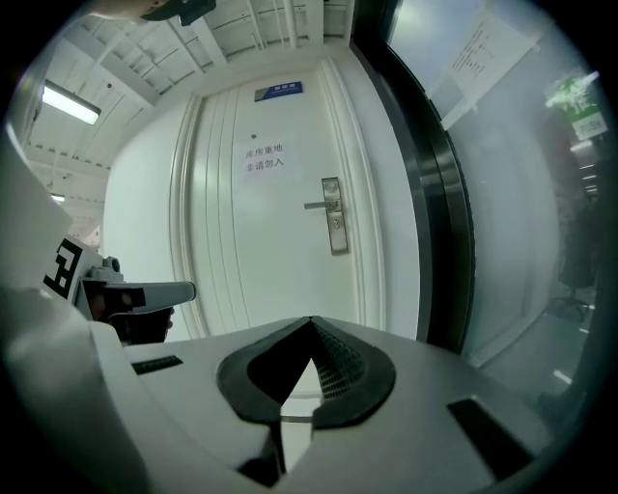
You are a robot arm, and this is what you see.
Q1. How far is pixel 279,183 from where the picture was taken?
A1. 61.4 centimetres

Q2. Between pixel 366,201 and pixel 191,233, how much farther out is the latter?
A2. 9.8 centimetres

Q3. Distance of pixel 222,214 from the lens?
A3. 63.3 centimetres

